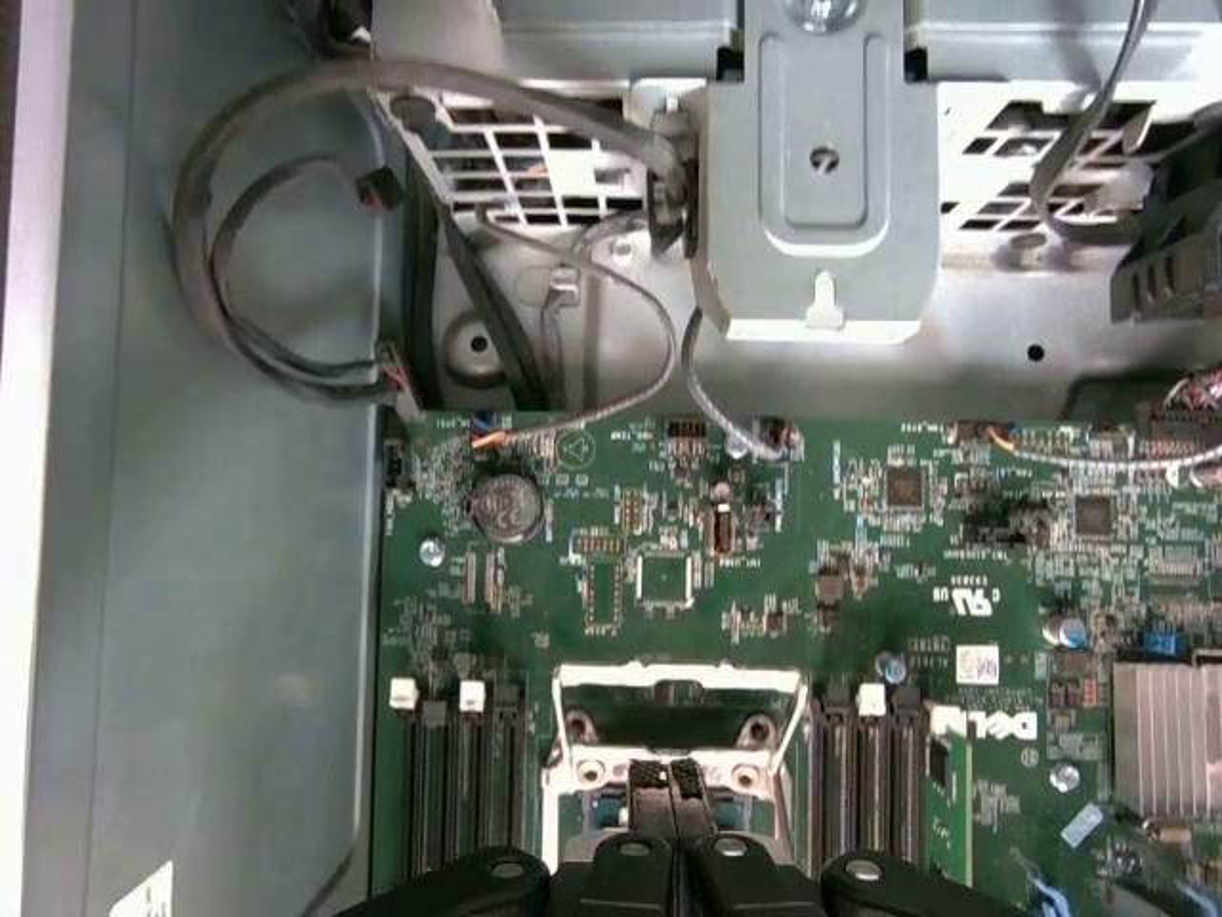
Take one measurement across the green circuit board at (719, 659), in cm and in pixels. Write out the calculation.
Actual size ≈ 22.6 cm
Edges: (378, 648), (1110, 672)
Size in pixels = √((1110 - 378)² + (672 - 648)²) = 732 px
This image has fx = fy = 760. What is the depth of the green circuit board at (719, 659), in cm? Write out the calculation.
Distance = focal length · actual size / size in pixels = 760 · 22.6 / 732 = 23.5 cm
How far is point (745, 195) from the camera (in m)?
0.157
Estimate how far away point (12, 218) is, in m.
0.098
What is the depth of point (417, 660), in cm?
23.6
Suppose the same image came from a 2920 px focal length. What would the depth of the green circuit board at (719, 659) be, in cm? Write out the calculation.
Distance = focal length · actual size / size in pixels = 2920 · 22.6 / 732 = 90.2 cm
